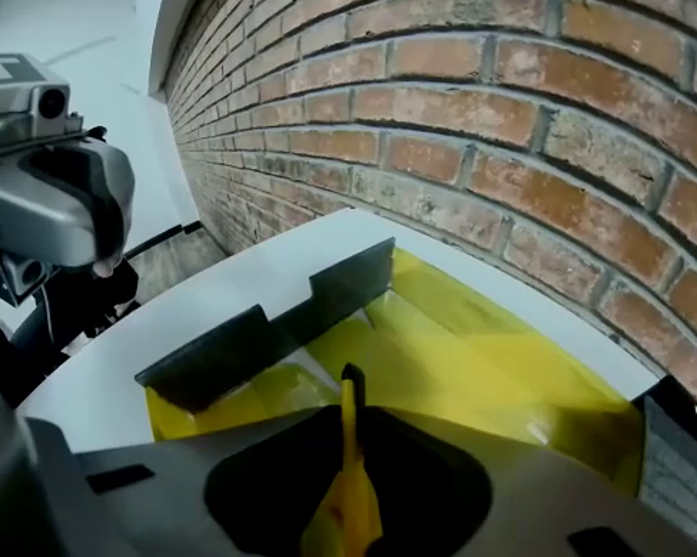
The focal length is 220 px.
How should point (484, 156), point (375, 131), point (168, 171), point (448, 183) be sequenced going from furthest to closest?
1. point (168, 171)
2. point (375, 131)
3. point (448, 183)
4. point (484, 156)

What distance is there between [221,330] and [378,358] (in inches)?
4.00

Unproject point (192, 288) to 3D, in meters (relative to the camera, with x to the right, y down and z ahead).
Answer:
(-0.173, 0.009, 0.212)

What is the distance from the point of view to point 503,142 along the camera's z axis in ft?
0.547

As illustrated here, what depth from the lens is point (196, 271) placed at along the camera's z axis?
1.423 m

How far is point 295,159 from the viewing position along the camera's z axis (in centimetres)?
42.1

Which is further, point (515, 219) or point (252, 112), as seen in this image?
point (252, 112)

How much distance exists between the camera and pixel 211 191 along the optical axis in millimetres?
1095

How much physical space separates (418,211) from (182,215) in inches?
92.97

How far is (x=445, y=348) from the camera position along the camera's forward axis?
5.77 inches

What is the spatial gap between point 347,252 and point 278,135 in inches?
14.39

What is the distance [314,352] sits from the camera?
14.8cm

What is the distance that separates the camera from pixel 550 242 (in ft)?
0.563

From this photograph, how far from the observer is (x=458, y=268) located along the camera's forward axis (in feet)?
0.761

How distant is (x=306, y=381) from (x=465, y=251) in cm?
23.7

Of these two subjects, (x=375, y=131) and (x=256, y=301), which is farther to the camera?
(x=375, y=131)

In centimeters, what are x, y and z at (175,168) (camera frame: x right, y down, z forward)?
(-153.9, -100.4, 154.7)

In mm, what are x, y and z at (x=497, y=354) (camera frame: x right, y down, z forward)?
(101, 51, 124)

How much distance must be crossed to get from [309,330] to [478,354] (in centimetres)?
12.3

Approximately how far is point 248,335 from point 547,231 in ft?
0.906

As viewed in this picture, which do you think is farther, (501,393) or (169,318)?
(169,318)

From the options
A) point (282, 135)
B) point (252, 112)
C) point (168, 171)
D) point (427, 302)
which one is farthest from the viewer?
point (168, 171)

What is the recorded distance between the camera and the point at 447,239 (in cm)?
26.5
